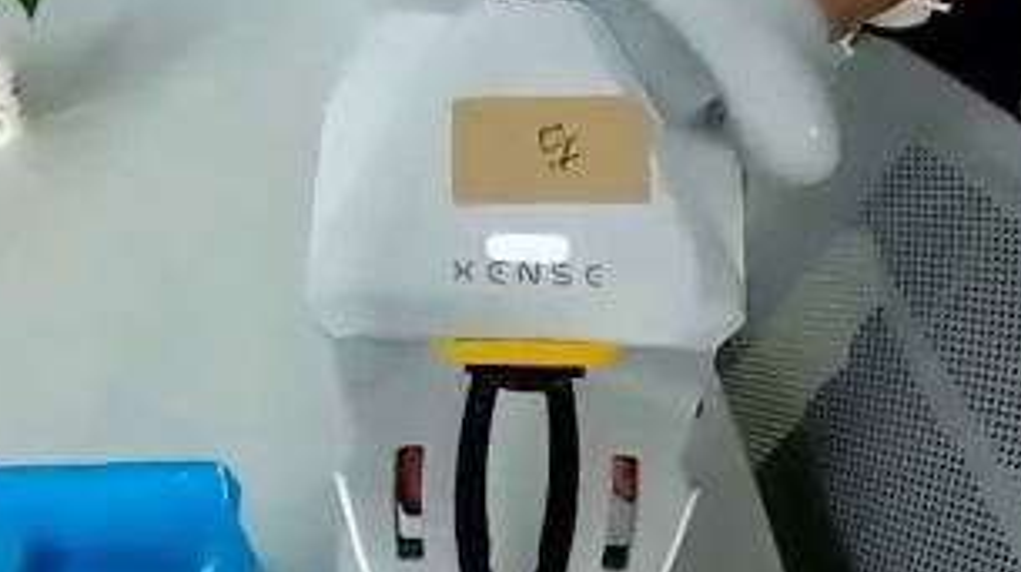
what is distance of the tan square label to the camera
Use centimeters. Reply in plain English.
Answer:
Somewhere near 8.4 cm.
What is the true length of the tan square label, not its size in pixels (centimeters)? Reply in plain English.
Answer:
About 2.4 cm.
